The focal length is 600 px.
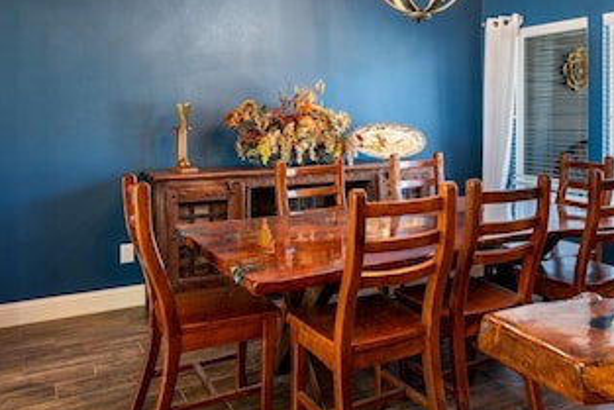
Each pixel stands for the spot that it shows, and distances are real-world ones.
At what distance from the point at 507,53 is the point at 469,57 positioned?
50 cm

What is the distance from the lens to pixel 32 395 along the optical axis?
3.06 meters

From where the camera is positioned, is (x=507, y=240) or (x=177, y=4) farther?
(x=177, y=4)

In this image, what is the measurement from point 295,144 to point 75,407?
183 centimetres

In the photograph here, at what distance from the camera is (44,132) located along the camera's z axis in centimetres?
401

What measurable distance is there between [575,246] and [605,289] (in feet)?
2.59

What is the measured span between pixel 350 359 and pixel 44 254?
262cm

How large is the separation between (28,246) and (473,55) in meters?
3.76

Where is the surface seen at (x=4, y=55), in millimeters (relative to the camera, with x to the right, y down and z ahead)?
(-1777, -919, 3890)

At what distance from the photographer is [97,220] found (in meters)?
4.18

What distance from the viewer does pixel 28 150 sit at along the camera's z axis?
399cm

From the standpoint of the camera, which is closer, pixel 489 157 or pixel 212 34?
pixel 212 34

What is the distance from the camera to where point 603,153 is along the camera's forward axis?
4167 millimetres

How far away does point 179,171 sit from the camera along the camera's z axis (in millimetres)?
3919

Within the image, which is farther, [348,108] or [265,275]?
[348,108]

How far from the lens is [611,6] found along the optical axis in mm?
3972

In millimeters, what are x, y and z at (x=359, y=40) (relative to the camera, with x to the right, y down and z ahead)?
(436, -1340, 4771)

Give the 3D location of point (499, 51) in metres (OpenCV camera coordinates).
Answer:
(1.66, -1.32, 4.91)

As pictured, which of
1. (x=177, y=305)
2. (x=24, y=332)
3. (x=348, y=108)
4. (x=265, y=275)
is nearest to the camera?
(x=265, y=275)

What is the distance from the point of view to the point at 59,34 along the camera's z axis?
3.98 meters

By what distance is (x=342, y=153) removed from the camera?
4.19 metres

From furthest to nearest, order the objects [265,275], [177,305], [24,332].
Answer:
[24,332] → [177,305] → [265,275]

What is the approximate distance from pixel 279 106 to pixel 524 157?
2.24 meters
